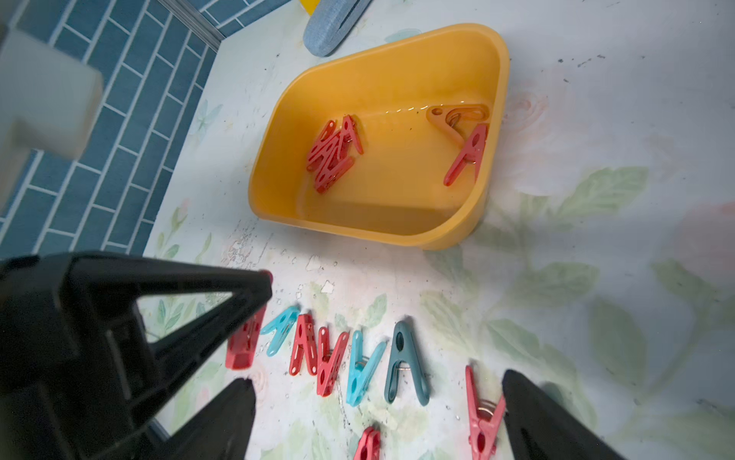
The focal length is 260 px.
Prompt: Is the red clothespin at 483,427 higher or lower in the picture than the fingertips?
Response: In the picture, the red clothespin at 483,427 appears lower than the fingertips.

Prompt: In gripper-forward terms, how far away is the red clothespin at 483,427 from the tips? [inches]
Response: 1.5 in.

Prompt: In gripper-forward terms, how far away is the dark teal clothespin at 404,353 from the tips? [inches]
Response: 3.3 in.

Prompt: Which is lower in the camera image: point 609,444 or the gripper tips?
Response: In the camera image, point 609,444 appears lower than the gripper tips.

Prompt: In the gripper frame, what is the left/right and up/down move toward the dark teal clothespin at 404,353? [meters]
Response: It's 0.026 m right and 0.080 m down.

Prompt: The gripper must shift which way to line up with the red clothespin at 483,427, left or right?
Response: That's right.

